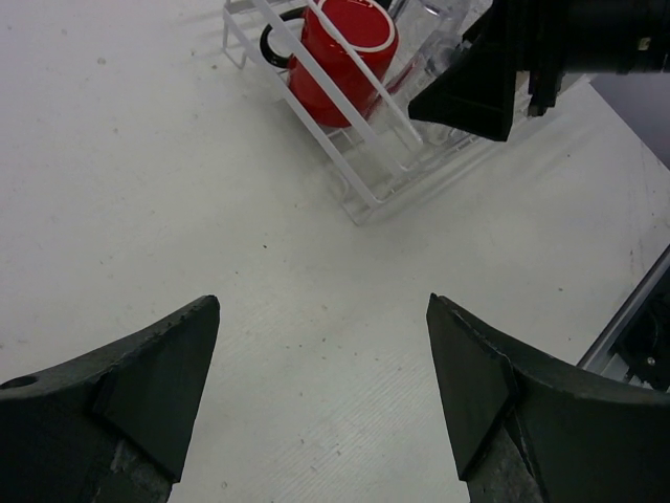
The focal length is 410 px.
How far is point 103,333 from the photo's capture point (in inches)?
12.32

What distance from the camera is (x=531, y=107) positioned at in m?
0.270

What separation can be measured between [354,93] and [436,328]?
0.271 m

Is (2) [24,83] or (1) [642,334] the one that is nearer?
(2) [24,83]

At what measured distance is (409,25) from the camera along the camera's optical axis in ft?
1.292

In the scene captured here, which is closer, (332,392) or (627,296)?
(332,392)

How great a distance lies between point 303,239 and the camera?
39.5 cm

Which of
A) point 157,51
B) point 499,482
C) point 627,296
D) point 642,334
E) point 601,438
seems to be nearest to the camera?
point 601,438

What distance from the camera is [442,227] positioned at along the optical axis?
45.3cm

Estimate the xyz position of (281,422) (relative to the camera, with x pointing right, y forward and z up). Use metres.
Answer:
(-0.049, 0.329, -0.136)

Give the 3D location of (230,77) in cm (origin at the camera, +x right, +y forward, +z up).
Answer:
(-12.0, 43.9, 19.2)

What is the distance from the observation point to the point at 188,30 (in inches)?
17.55

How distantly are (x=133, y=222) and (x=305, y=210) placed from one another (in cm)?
15.5

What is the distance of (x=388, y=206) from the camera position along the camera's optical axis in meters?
0.441

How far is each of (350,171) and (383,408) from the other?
0.216m

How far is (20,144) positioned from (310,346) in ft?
0.997

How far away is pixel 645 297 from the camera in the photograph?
19.96 inches

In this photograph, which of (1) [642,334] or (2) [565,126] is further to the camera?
(2) [565,126]

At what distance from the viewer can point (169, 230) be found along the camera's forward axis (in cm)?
35.8

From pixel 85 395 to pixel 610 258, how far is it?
0.595m

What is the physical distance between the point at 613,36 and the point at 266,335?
12.47 inches

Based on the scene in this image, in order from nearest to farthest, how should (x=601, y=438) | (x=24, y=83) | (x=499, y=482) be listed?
1. (x=601, y=438)
2. (x=499, y=482)
3. (x=24, y=83)

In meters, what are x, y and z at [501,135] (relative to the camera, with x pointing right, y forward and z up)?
(0.110, 0.277, 0.081)
